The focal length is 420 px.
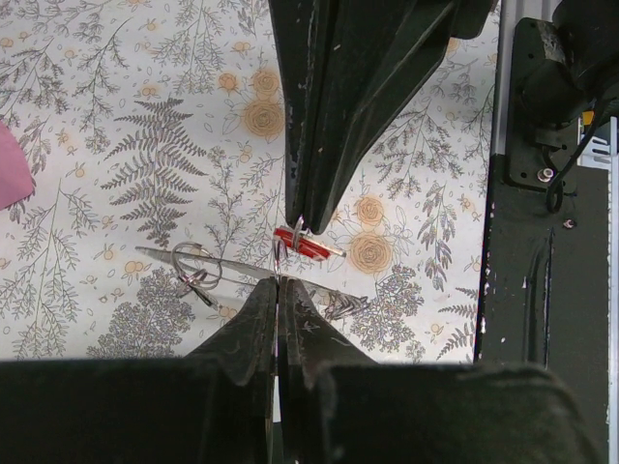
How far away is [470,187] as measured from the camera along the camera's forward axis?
1.397 ft

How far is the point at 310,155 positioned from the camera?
0.384ft

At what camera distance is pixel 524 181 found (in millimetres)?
423

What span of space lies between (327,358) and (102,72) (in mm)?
446

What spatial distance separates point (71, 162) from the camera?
393mm

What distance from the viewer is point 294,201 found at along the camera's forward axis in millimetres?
125

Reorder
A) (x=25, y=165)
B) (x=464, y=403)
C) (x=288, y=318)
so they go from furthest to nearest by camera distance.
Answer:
(x=25, y=165) > (x=288, y=318) > (x=464, y=403)

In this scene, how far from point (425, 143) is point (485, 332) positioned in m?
0.193

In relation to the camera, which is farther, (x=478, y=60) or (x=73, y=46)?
(x=478, y=60)

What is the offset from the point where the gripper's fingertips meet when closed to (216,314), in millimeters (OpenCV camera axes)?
(-75, 54, 223)

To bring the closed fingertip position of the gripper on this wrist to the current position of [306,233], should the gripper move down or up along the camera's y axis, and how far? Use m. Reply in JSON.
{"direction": "up", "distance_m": 0.020}

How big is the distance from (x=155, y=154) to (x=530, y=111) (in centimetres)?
38.3

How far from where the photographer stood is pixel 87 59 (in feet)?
1.384

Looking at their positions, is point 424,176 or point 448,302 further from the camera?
point 424,176

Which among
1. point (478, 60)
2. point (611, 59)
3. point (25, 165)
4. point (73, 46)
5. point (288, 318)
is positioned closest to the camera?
point (288, 318)

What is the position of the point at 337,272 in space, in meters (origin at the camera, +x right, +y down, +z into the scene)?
(0.025, 0.038, 0.391)

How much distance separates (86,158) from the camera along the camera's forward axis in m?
0.396

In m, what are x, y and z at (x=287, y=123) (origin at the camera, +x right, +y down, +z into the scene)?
(-0.006, -0.030, 0.114)

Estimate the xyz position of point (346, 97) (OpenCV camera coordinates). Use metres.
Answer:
(0.009, -0.034, 0.105)

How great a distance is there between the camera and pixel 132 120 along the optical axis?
1.345 ft

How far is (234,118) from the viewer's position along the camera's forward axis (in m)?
0.421

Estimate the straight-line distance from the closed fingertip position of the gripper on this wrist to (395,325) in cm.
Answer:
26.0

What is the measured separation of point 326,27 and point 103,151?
366 millimetres

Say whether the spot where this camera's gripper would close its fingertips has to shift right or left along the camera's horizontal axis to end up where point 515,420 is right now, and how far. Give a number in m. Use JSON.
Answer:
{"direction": "right", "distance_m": 0.025}

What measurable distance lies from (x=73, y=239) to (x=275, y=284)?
0.319m

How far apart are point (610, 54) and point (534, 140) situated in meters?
0.118

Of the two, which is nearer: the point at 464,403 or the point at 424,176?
the point at 464,403
